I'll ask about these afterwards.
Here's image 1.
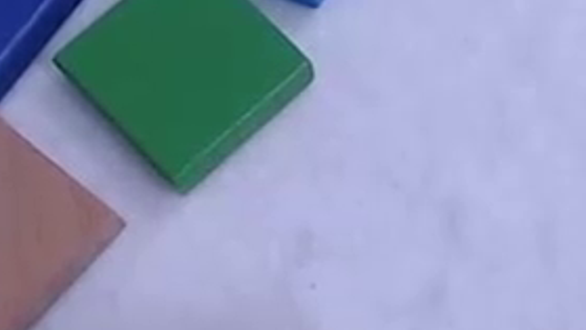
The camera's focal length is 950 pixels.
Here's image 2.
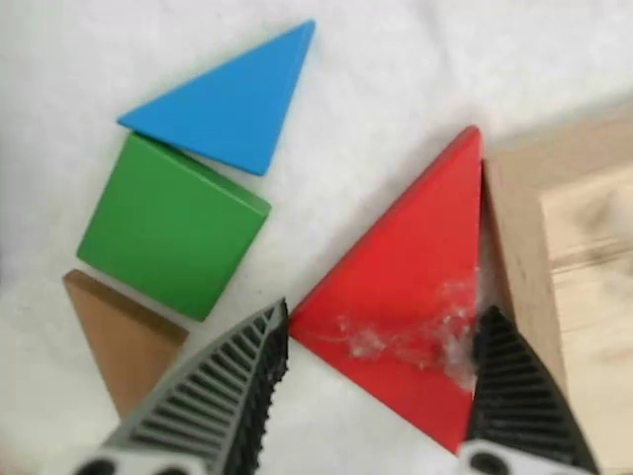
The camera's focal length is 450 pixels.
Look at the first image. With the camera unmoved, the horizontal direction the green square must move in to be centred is right.
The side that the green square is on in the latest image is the left.
